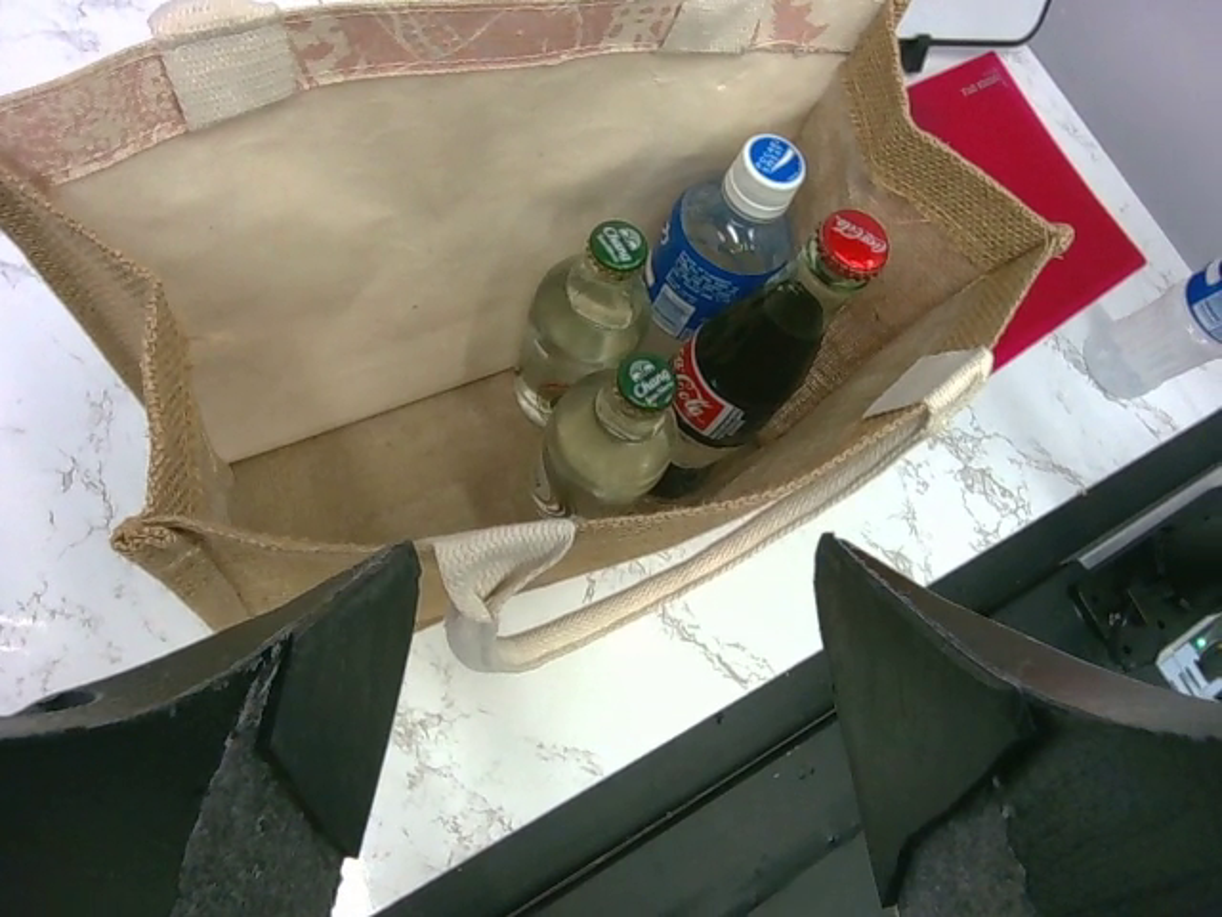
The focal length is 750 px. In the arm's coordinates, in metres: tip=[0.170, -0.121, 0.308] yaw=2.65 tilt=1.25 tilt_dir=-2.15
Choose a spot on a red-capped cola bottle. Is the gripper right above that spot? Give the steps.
Red-capped cola bottle: pixel (755, 352)
Where the gripper would land: (526, 648)
Offset right in the picture ≈ 0.091 m
Offset up in the picture ≈ 0.123 m
Picture right, in the arm's axes = (cos(yaw), sin(yaw)) = (cos(2.65), sin(2.65)) = (-0.882, 0.472)
Picture up, in the arm's axes = (-sin(yaw), cos(yaw)) = (-0.472, -0.882)
Move = offset right × picture right + offset up × picture up = 0.091 × (-0.882, 0.472) + 0.123 × (-0.472, -0.882) = (-0.138, -0.066) m
Goal = tip + move = (0.170, -0.121) + (-0.138, -0.066) = (0.032, -0.187) m
Length of the move = √((-0.138)² + (-0.066)²) = 0.153 m
Lined up (within 0.02 m)? 0.153 ≥ 0.02, so no
